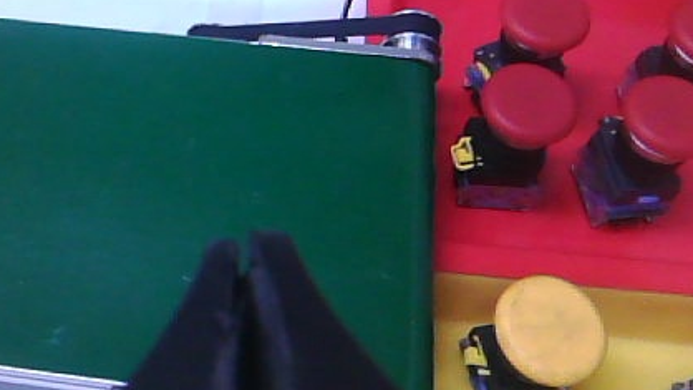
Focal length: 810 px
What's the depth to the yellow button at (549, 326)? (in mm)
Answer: around 286 mm
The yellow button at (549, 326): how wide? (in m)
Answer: around 0.036 m
